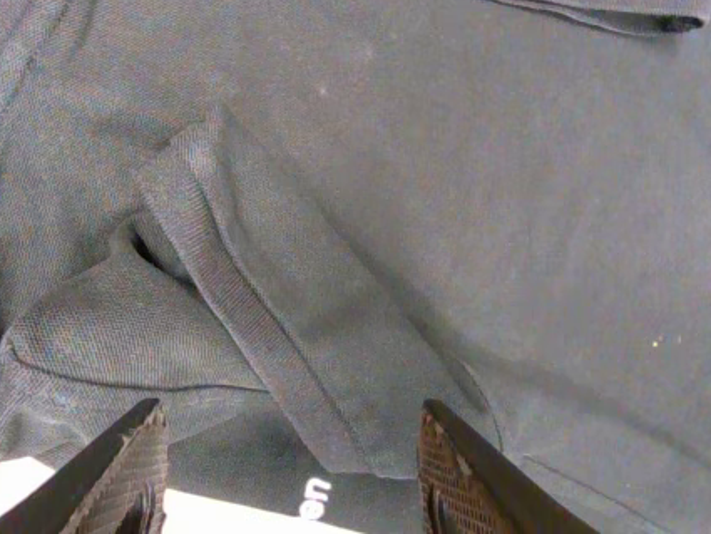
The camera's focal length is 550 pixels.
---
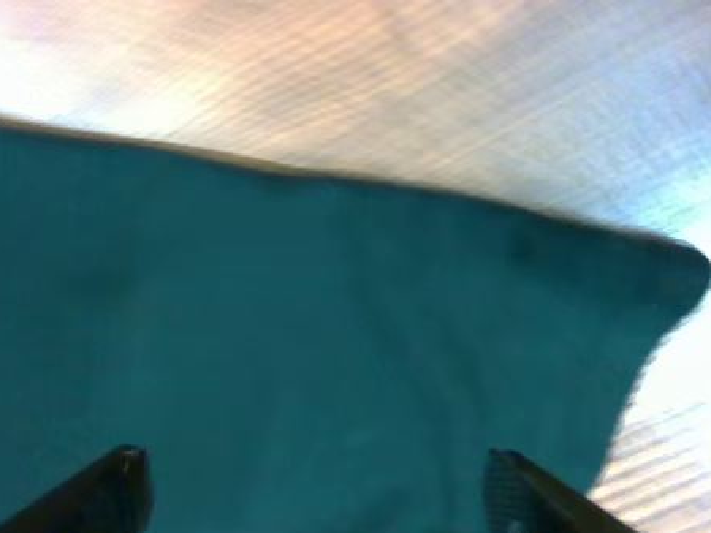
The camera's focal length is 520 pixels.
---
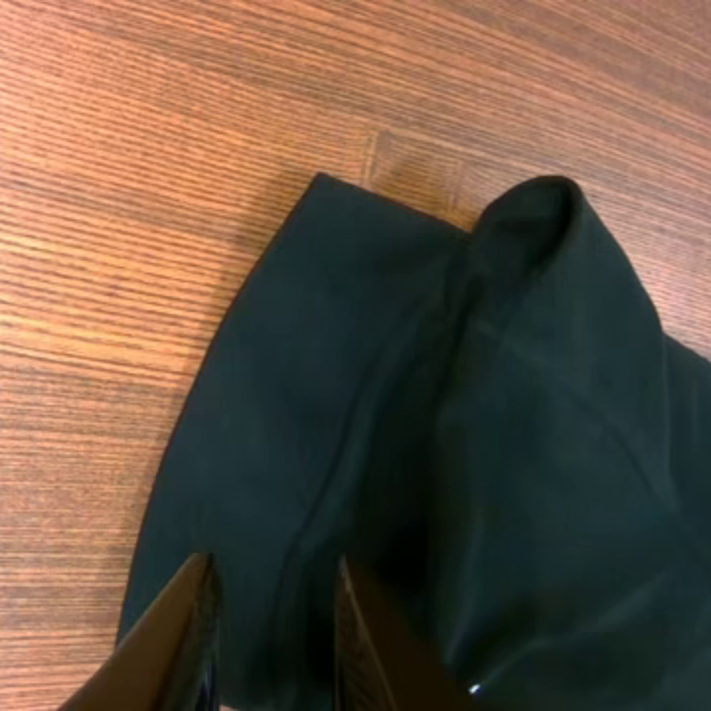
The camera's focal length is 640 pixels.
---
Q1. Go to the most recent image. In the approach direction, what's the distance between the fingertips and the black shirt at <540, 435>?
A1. 146 mm

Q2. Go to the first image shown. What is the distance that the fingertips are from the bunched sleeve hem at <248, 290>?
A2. 89 mm

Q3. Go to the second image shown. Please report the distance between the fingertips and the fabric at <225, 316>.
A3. 118 mm

